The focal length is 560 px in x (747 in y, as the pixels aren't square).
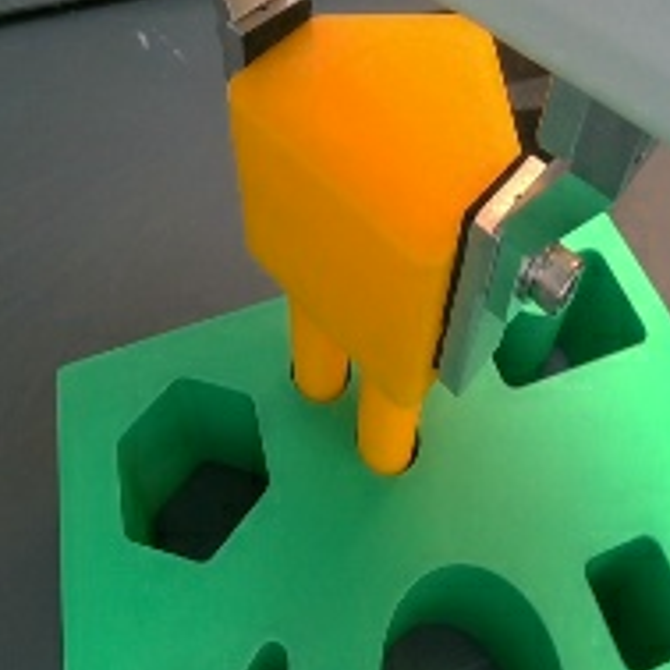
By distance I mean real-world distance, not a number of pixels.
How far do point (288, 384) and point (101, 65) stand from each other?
26.4 centimetres

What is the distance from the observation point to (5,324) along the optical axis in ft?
0.899

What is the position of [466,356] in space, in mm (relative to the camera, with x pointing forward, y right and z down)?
(125, 29, 4)

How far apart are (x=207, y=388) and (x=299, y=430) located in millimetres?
39

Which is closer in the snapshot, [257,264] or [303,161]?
[303,161]

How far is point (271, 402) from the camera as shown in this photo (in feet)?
0.656

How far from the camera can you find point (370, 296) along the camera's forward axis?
0.127m

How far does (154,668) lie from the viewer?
159mm

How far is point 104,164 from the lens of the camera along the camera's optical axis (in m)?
0.328

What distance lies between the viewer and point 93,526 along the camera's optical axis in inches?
6.99

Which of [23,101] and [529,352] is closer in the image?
[529,352]

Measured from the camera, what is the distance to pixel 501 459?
7.51 inches

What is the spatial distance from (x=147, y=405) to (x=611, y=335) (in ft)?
0.628

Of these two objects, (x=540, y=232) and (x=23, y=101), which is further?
(x=23, y=101)

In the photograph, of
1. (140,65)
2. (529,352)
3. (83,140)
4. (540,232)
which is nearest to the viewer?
(540,232)

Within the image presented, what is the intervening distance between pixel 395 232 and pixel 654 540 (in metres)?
0.131

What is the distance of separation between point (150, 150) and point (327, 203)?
24.5 centimetres

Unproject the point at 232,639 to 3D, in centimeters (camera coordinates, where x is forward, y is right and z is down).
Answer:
(16.3, -3.1, 6.8)

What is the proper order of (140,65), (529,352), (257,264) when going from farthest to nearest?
1. (140,65)
2. (257,264)
3. (529,352)

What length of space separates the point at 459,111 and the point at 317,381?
0.087 m

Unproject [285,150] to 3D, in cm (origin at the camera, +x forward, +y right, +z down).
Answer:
(12.6, -1.1, -3.1)

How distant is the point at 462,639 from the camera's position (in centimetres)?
20.9

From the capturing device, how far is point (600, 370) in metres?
0.208
